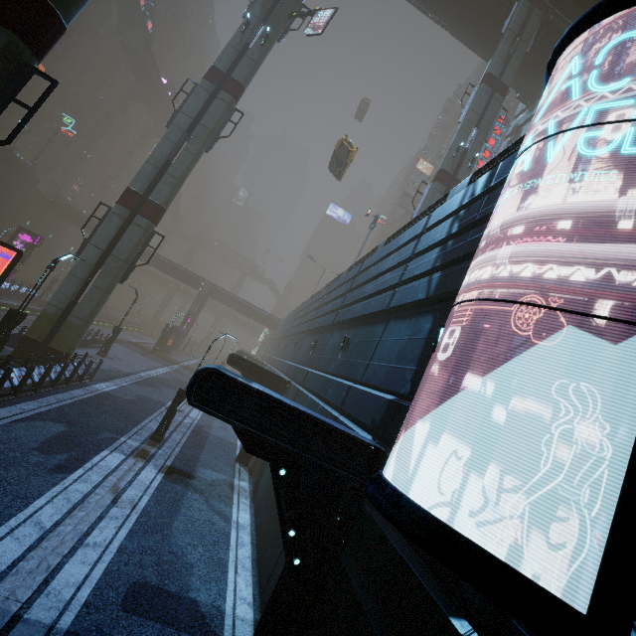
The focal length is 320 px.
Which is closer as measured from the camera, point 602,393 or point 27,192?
point 602,393

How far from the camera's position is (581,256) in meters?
4.01

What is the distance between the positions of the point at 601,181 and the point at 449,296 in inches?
115

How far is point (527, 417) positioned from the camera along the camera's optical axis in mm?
3818

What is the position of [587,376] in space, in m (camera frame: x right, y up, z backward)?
(2.95, -0.63, -3.47)

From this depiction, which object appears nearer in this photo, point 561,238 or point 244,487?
point 561,238

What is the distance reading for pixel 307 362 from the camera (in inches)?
675

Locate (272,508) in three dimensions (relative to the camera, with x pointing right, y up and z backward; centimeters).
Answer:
(-150, -629, -1052)

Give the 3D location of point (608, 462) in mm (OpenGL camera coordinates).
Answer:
(2792, -1389, -3055)

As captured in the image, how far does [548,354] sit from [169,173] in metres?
19.6

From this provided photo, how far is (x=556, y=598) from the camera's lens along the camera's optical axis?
2.11 m

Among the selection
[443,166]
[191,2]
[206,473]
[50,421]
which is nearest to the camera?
[50,421]

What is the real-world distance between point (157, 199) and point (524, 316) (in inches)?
731

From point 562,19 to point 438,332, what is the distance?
37.9 m

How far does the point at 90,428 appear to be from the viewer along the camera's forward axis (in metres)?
12.4

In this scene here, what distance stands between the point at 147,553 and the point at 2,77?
445 inches

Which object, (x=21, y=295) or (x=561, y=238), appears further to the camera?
(x=21, y=295)

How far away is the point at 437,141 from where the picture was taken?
7900 centimetres

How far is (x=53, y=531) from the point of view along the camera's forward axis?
7000 millimetres

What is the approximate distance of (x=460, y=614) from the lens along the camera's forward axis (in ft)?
10.7

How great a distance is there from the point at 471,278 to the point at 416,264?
3055 millimetres

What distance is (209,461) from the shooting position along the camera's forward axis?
588 inches

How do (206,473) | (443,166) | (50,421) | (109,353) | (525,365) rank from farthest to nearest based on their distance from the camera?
1. (109,353)
2. (443,166)
3. (206,473)
4. (50,421)
5. (525,365)
